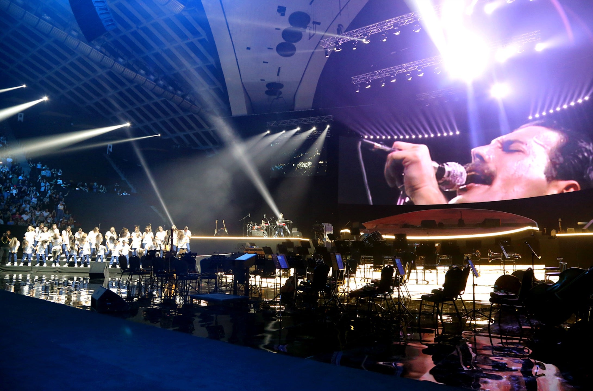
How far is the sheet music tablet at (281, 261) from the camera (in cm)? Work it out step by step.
Opposite edges: (272, 254), (289, 268)
Real size ≈ 40.9 cm
Apparent size = √((289 − 272)² + (268 − 254)²) = 22 px
Focal length ≈ 390 px
Depth = focal length × real size ÷ apparent size = 390 × 40.9 ÷ 22 = 725.0 cm
